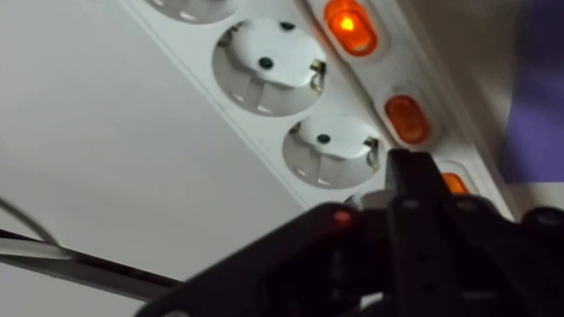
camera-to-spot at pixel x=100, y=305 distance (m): 0.357
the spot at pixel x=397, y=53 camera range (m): 0.163
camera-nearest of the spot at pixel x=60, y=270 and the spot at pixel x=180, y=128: spot at pixel x=180, y=128
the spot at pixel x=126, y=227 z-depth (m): 0.300
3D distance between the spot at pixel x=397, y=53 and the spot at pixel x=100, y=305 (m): 0.287
